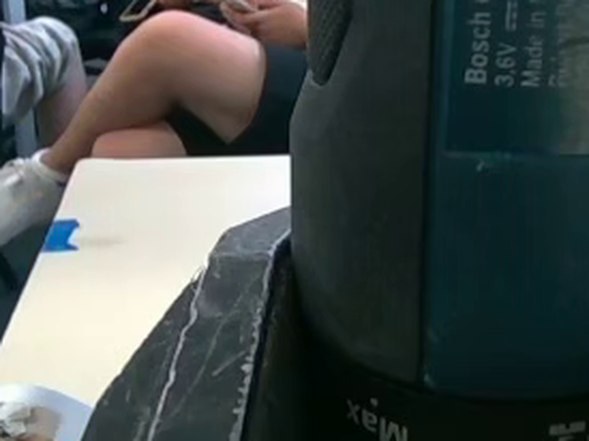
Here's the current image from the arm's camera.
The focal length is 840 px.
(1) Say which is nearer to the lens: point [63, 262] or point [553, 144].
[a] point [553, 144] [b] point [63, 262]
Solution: [a]
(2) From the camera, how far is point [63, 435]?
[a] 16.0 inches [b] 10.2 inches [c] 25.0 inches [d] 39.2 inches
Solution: [b]
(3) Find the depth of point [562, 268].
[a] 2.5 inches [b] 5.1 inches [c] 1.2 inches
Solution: [a]
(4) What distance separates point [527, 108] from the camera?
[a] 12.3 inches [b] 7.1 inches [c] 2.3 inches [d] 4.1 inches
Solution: [c]
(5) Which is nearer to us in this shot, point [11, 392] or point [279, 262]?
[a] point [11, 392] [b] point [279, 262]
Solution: [b]
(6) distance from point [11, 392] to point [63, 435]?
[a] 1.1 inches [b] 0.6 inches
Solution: [a]
